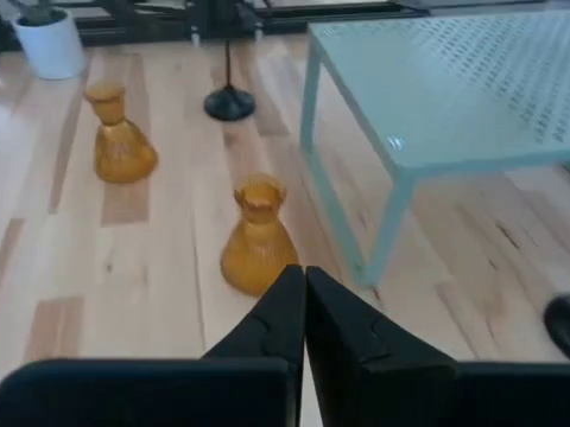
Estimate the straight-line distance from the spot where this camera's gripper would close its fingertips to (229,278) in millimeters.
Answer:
227

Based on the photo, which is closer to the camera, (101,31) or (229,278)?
(229,278)

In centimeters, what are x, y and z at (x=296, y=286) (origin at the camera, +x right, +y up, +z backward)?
(0.2, -1.7, -9.0)

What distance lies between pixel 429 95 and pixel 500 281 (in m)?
0.180

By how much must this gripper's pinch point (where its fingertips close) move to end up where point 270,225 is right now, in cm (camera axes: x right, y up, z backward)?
(-1.7, 1.0, -18.8)

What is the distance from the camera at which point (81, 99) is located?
1.668 ft

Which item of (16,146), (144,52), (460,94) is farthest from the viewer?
(144,52)

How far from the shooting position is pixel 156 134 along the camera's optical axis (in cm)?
46.5

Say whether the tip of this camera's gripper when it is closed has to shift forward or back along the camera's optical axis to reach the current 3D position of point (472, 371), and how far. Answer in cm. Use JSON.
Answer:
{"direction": "back", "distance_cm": 7.3}

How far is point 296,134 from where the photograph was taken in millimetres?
481

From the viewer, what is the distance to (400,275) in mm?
347

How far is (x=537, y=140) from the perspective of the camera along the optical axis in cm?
25.9

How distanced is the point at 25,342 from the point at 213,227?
0.177m

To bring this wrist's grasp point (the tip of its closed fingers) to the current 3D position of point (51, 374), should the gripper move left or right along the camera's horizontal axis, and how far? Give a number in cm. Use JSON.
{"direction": "left", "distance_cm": 2.7}

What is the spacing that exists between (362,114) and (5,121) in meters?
0.450

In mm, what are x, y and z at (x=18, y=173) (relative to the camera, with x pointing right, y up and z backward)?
(-289, 43, -405)

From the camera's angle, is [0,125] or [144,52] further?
[144,52]

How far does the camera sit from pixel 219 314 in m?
0.310

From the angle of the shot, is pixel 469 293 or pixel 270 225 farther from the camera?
pixel 469 293

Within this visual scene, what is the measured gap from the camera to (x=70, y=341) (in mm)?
286

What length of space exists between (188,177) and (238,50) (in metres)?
0.307

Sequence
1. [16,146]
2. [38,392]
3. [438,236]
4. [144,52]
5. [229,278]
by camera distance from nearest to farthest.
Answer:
1. [38,392]
2. [229,278]
3. [438,236]
4. [16,146]
5. [144,52]

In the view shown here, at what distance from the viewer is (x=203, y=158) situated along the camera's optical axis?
44.0cm

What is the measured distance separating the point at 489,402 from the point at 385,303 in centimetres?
30.3

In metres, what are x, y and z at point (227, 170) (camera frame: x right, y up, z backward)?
(-0.064, 0.048, -0.428)

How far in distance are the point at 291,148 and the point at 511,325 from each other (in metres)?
0.281

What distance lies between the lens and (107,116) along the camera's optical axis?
0.369 meters
